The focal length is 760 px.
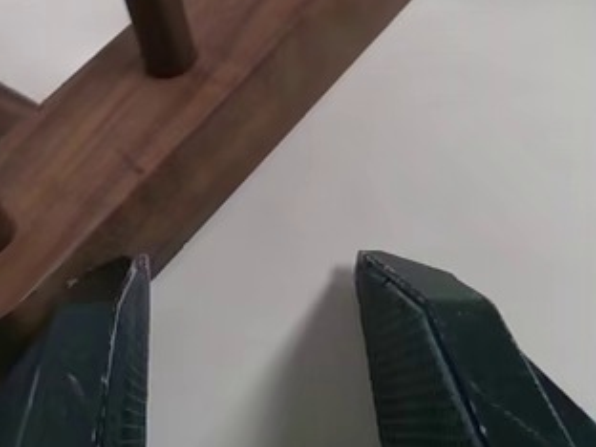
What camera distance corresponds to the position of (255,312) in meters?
0.108

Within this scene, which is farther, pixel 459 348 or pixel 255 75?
pixel 255 75

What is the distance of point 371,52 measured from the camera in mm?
138

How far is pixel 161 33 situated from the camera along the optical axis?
0.105m

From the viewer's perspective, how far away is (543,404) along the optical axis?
0.243 ft

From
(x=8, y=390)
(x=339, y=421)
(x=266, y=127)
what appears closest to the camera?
(x=8, y=390)

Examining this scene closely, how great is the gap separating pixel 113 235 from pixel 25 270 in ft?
0.042

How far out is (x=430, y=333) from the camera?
0.086m

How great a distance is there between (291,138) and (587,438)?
71mm

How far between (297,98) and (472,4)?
4.2 centimetres

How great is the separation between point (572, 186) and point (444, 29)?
0.040m

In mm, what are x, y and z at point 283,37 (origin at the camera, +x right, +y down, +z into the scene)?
(-2, -28, 115)

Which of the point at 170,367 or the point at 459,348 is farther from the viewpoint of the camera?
the point at 170,367

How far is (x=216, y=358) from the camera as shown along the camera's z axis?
104 millimetres

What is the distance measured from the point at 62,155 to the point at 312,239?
0.039 m

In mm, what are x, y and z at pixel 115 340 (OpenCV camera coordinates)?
(-22, 14, 88)

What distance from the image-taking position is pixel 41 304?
0.305 ft

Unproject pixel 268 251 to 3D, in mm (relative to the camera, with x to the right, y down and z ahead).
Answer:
(-5, 4, 115)

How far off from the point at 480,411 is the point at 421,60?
79 millimetres

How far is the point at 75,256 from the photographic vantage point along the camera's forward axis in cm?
9.4

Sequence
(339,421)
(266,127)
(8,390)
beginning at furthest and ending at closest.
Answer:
1. (266,127)
2. (339,421)
3. (8,390)

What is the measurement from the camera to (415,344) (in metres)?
0.090

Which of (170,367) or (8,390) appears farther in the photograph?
(170,367)
